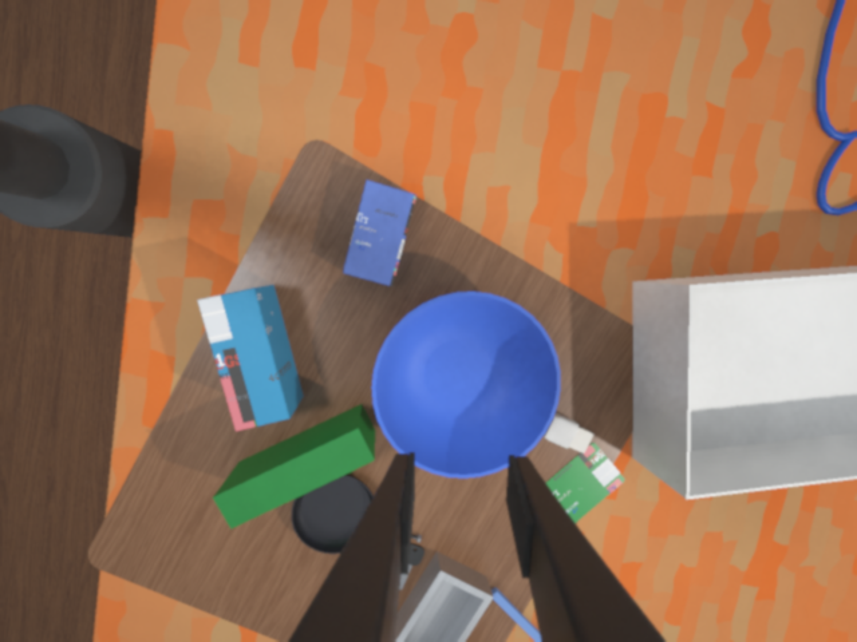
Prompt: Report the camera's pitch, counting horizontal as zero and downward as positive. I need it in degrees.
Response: 81

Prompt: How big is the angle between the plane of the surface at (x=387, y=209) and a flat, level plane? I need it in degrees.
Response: 0

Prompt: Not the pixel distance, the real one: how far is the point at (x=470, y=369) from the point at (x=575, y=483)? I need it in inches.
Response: 6.2

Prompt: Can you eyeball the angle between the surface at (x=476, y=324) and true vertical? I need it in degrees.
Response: 52

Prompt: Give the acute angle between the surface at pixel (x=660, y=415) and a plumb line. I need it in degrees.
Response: 0

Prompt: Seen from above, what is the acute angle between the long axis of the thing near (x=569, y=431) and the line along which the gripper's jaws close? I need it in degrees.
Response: 24

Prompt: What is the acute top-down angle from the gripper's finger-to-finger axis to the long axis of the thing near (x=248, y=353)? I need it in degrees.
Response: 77

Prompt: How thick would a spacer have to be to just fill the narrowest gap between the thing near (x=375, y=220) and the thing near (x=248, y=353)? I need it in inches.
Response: 2.4

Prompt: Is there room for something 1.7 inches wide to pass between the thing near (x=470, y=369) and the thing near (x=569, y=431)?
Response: no

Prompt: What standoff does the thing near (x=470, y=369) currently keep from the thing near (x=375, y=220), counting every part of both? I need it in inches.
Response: 1.1

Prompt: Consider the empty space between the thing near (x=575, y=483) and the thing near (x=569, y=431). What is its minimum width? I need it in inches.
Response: 0.3

